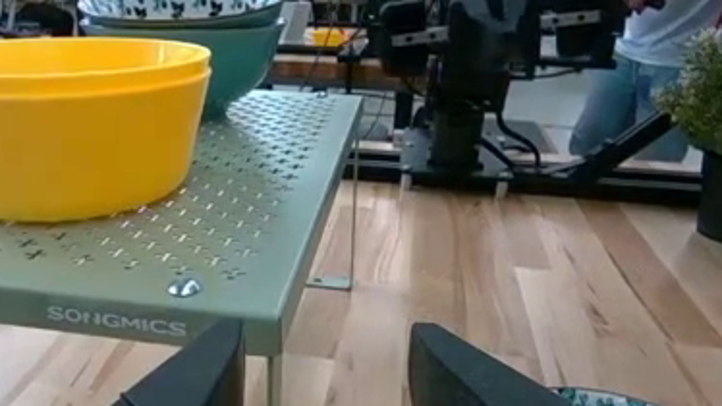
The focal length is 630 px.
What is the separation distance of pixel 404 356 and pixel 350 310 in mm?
75

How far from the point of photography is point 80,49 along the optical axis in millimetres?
278

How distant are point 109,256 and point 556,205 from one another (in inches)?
25.16

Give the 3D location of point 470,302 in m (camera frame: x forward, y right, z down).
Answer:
(0.505, 0.085, 0.079)

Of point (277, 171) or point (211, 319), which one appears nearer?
point (211, 319)

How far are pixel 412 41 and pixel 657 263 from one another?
30.8cm

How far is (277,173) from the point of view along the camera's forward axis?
0.907 feet

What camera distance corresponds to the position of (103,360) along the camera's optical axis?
374mm

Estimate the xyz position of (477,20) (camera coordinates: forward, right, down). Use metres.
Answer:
(0.547, 0.095, -0.151)

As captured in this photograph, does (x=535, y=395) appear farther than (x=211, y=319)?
No

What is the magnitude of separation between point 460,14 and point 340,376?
1.110 ft

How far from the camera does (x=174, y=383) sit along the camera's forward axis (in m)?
0.076

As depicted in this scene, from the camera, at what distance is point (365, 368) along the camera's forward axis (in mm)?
390

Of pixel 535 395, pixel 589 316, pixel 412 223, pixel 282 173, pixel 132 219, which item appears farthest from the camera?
pixel 412 223

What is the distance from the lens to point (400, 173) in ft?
2.567

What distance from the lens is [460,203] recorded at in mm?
734

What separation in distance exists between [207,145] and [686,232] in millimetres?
577

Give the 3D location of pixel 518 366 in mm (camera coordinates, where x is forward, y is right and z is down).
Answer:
(417, 101, 107)

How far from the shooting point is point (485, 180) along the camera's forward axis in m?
0.771

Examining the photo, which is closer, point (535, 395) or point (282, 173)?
point (535, 395)

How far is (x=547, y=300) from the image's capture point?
52.1 centimetres

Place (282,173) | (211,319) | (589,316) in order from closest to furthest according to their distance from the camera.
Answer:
(211,319), (282,173), (589,316)

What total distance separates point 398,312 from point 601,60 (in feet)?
0.947
